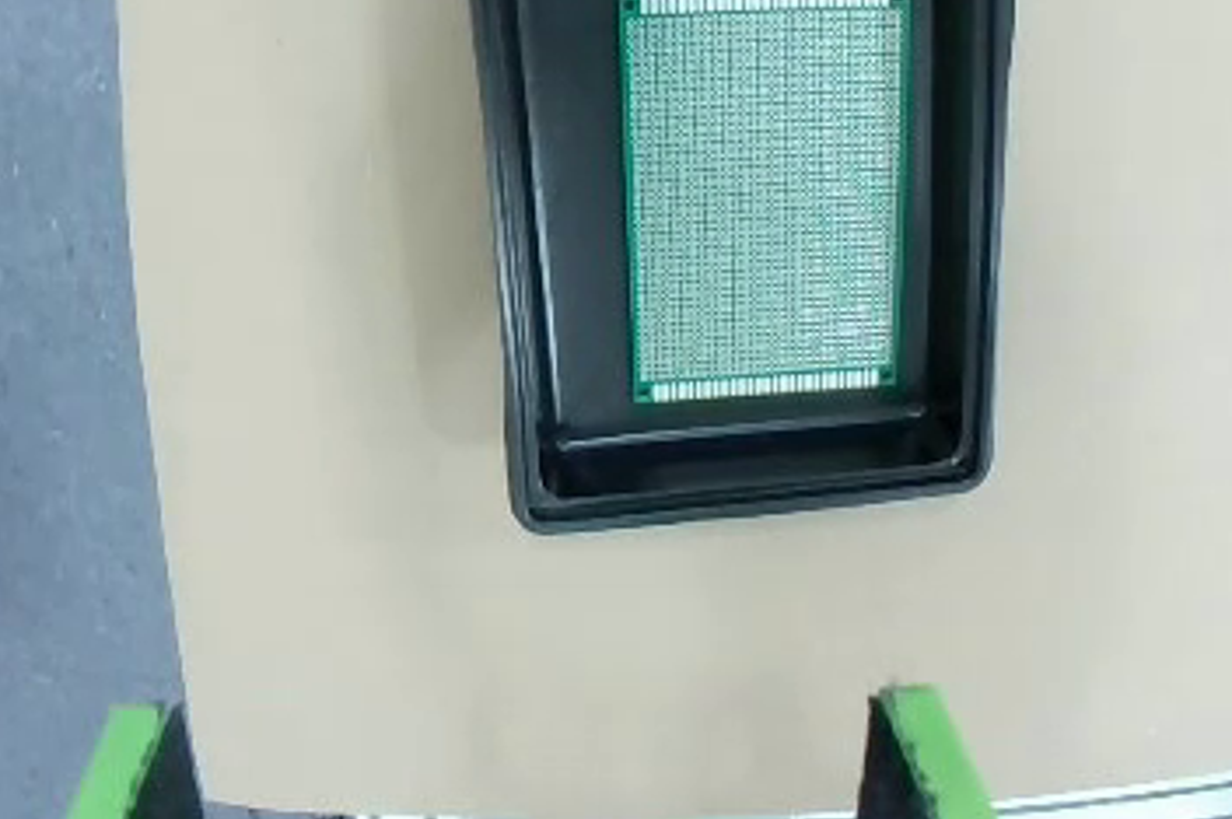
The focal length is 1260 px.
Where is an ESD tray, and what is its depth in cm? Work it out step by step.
Location: (498, 180)
Endpoints: (493, 185), (1001, 136)
Span in pixels = sqrt((1001 - 493)^2 + (185 - 136)^2) = 510 px
Actual span: about 13.4 cm
Depth = focal length * actual span / span in pixels = 1260 * 13.4 / 510 = 33.1 cm
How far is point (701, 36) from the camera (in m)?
0.332
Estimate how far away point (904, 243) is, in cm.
35.4
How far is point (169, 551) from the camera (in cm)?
39.7
